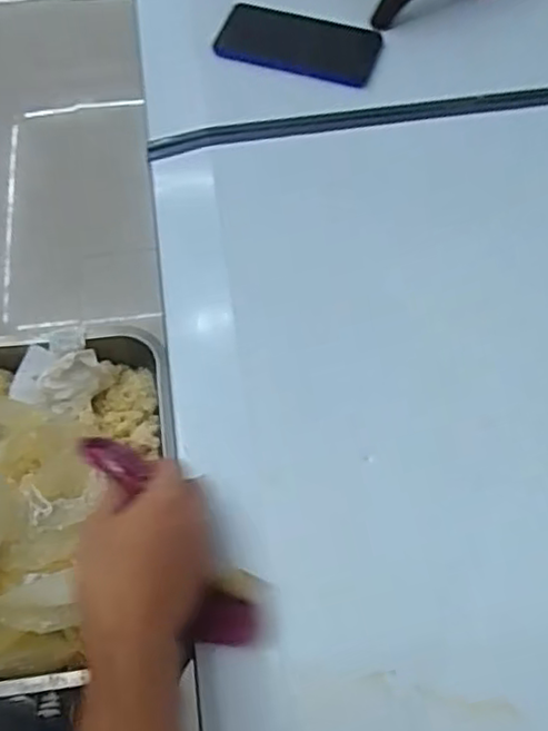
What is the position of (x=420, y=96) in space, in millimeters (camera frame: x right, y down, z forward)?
(149, -269, 735)

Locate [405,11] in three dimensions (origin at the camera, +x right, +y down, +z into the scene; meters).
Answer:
(0.137, -0.364, 0.766)

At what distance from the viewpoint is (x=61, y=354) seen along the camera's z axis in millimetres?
640

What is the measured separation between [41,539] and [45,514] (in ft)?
0.07

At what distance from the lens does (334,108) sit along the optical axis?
726 millimetres

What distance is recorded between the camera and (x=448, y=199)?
67.4 cm

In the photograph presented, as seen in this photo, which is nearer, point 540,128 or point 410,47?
point 540,128

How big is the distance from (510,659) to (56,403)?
0.43 meters

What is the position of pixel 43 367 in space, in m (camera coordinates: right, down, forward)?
(-0.205, 0.004, 0.633)

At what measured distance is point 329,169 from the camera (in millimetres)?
697

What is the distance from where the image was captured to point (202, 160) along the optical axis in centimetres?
70.7

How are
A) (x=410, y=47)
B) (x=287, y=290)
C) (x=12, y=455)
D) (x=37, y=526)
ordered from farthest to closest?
(x=410, y=47) > (x=287, y=290) > (x=12, y=455) > (x=37, y=526)

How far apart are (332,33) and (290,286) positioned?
29.2cm

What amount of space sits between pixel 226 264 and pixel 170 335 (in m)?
0.09

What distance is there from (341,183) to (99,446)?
361 millimetres

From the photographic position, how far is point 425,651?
46.3cm

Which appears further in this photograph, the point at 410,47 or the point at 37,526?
the point at 410,47

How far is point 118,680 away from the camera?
348 mm

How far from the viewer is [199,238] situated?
702 mm

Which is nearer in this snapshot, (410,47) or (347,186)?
(347,186)

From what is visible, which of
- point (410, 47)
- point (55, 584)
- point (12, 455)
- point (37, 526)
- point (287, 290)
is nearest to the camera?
point (55, 584)

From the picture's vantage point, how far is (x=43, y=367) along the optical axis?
633 mm

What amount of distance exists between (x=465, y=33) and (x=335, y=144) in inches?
8.34
